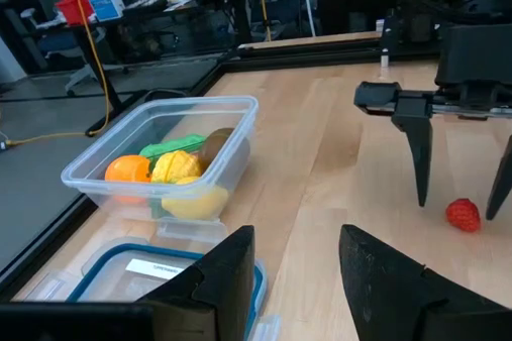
jaw tip to the yellow toy vegetable located at column 178, row 164 distance ... 255 millimetres
